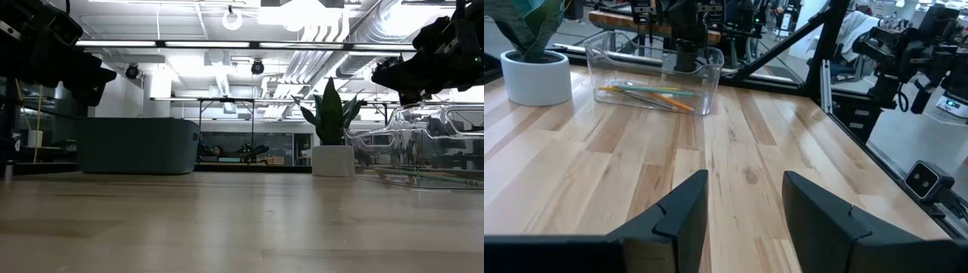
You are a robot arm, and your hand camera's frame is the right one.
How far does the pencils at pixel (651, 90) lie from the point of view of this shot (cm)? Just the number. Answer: 56.6
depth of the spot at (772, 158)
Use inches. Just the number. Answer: 17.4
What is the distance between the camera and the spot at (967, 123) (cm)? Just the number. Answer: 362.3
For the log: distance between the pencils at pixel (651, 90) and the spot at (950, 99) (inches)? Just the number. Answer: 178.9
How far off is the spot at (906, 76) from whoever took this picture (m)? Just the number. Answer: 0.741
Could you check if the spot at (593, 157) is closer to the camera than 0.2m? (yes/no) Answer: no
